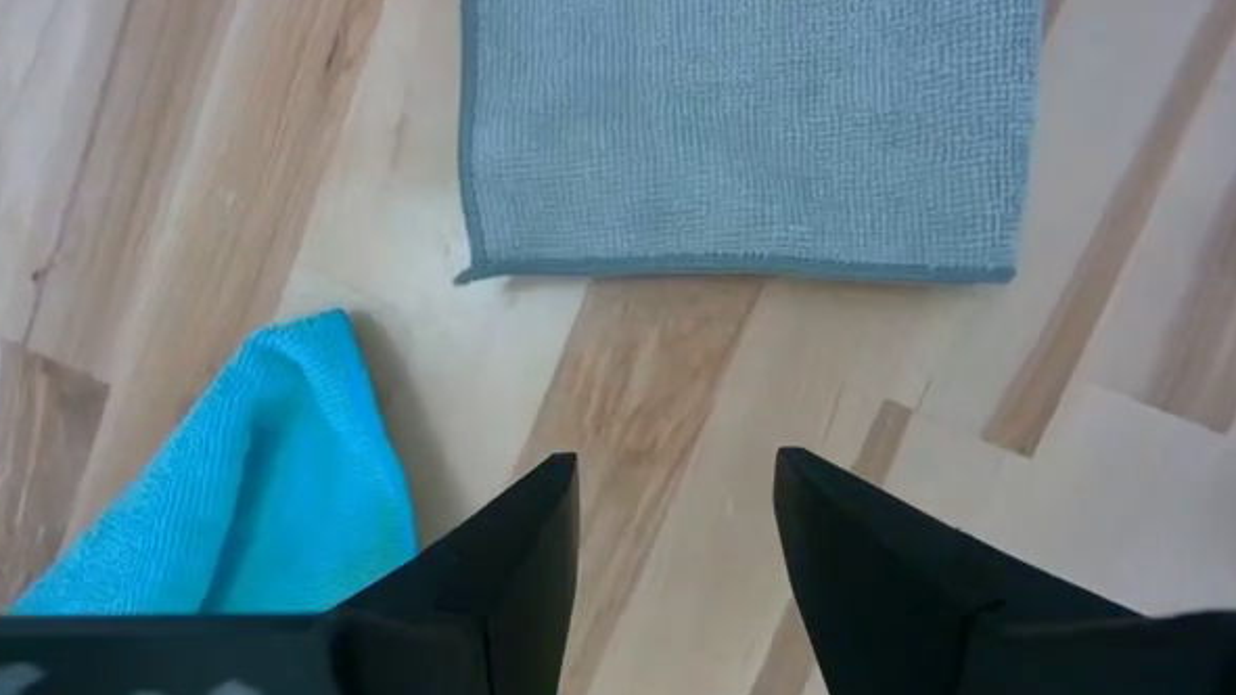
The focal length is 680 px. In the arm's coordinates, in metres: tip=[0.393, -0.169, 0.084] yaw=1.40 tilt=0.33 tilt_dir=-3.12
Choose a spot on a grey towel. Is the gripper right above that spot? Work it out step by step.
Grey towel: at (722, 124)
Where the gripper would land: (667, 421)
Offset right in the picture ≈ 0.016 m
Offset up in the picture ≈ 0.084 m
Picture right, in the arm's axes = (cos(yaw), sin(yaw)) = (cos(1.40), sin(1.40)) = (0.170, 0.985)
Picture up, in the arm's axes = (-sin(yaw), cos(yaw)) = (-0.985, 0.170)
Move = offset right · picture right + offset up · picture up = 0.016 · (0.170, 0.985) + 0.084 · (-0.985, 0.170) = (-0.080, 0.030) m
New position = tip + move = (0.393, -0.169) + (-0.080, 0.030) = (0.313, -0.139) m
Length of the move = √((-0.080)² + 0.030²) = 0.085 m
Lined up (within 0.02 m)? 0.085 ≥ 0.02, so no
